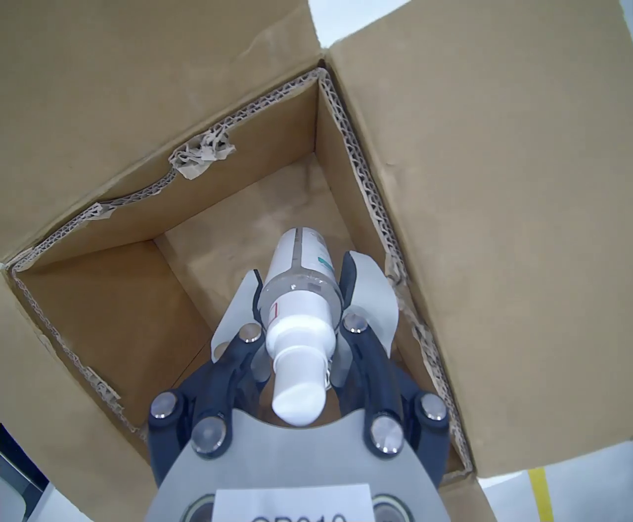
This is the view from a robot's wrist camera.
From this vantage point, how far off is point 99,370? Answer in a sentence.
From where the picture was taken, point 99,370 is about 17.3 centimetres away.
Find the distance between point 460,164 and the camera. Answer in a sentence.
Relative to the camera, point 460,164 sits at a depth of 10.1 centimetres.
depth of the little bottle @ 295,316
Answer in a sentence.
The camera is separated from the little bottle @ 295,316 by 7.5 centimetres.
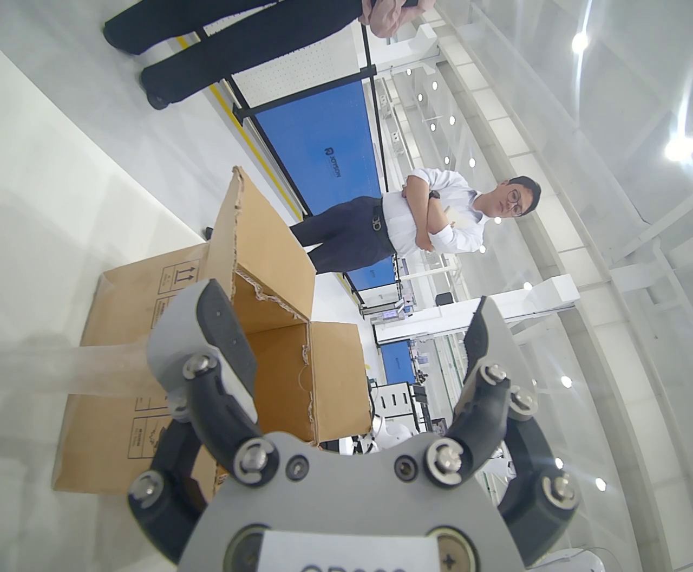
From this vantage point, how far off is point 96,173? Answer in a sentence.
From where the picture was taken, point 96,173 is about 32.3 centimetres away.
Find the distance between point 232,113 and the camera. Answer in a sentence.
Relative to the camera, point 232,113 sits at a depth of 203.4 centimetres.
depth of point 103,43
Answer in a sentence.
The camera is separated from point 103,43 by 95.9 centimetres.
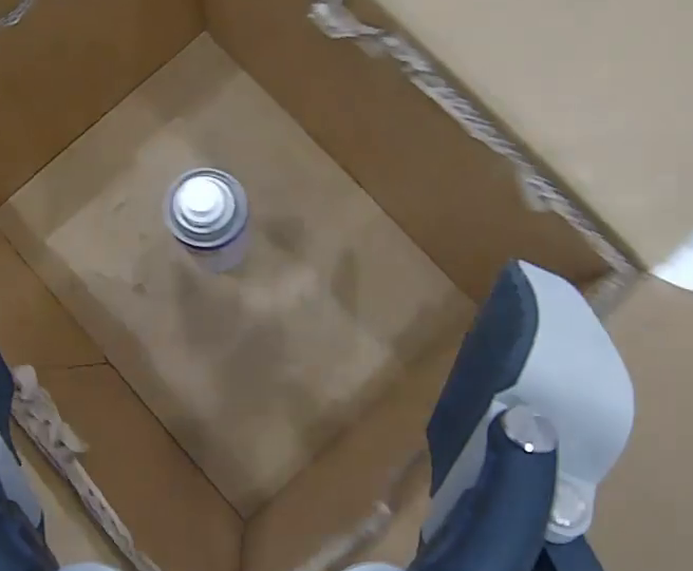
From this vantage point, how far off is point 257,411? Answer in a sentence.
From where the picture was taken, point 257,411 is about 34.7 centimetres away.
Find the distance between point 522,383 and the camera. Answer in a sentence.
Relative to the camera, point 522,383 sits at a depth of 8.4 centimetres.
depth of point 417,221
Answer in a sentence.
The camera is separated from point 417,221 by 34.2 centimetres.
